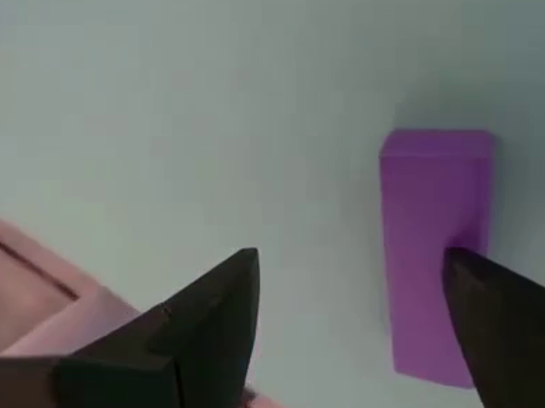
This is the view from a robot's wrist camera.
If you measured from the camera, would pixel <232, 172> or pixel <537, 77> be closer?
pixel <537, 77>
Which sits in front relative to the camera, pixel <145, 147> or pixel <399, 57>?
pixel <399, 57>
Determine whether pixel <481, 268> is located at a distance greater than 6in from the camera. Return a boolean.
false
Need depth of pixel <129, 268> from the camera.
~7.7in
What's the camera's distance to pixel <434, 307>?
~4.5in
